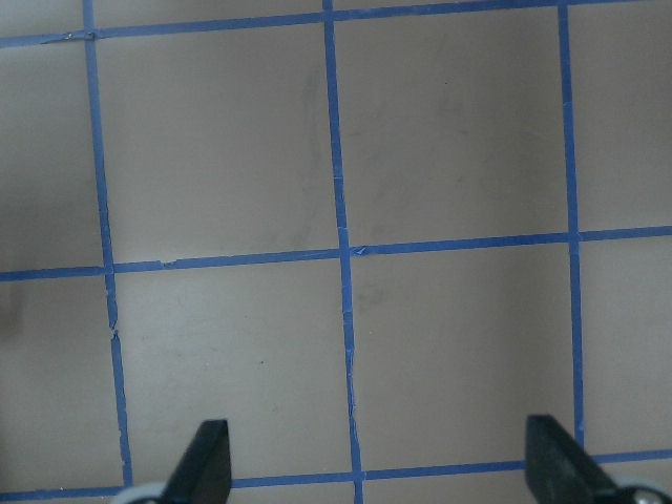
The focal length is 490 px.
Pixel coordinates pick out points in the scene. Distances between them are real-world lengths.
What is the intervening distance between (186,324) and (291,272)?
122mm

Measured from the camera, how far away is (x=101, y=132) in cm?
49.7

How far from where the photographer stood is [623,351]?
50.7 cm

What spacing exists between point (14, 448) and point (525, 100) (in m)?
0.643

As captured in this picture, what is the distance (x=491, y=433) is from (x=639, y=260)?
236 mm

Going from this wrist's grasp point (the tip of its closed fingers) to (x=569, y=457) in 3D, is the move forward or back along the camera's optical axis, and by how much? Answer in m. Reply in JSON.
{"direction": "back", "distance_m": 0.041}

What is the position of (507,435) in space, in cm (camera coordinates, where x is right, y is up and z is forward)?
(17.8, -19.1, 51.1)

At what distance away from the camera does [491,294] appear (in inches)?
19.88

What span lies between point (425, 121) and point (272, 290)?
0.234m

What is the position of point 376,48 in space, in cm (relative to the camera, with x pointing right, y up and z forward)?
(3.9, 20.7, 49.3)

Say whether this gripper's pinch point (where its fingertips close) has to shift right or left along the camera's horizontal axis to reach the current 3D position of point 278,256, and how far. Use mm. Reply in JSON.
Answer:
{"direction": "left", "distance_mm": 73}

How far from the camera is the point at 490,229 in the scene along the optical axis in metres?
0.502

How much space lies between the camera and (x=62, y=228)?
501mm

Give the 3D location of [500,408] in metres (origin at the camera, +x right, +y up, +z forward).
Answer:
(0.170, -0.163, 0.510)

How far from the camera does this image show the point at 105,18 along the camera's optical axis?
0.492 meters

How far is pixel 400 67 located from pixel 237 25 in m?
0.170

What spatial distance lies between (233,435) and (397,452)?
173 mm

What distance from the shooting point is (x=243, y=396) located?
1.670 feet

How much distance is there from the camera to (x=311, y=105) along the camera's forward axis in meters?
0.496

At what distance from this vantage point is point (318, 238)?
0.502 metres

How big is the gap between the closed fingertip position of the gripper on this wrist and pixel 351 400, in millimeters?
362

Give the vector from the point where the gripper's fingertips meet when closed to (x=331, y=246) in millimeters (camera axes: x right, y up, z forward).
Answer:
(-19, 66, 342)
